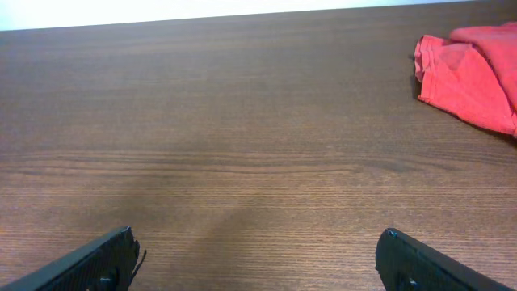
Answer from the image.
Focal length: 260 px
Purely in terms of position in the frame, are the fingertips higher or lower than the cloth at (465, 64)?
Lower
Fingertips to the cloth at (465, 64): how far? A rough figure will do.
About 39 cm
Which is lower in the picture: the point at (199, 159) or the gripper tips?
The gripper tips
